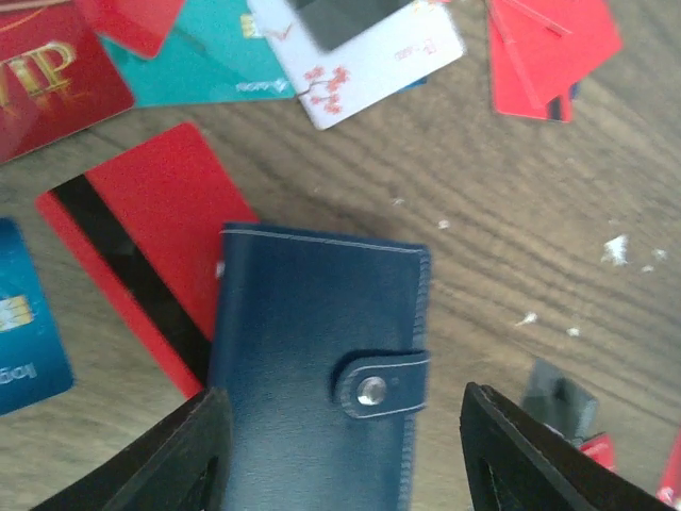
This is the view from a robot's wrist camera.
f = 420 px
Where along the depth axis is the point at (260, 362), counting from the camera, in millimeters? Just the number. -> 127
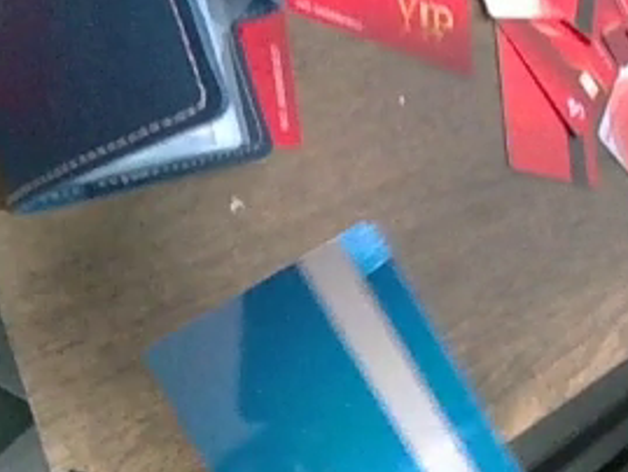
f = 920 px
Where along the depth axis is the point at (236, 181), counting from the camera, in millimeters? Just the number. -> 266
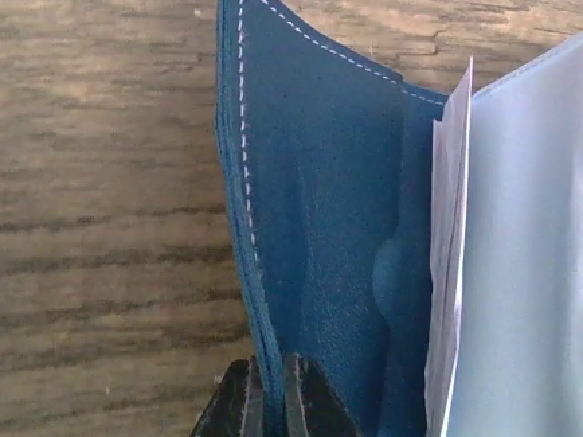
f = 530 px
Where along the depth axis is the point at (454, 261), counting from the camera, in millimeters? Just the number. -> 115
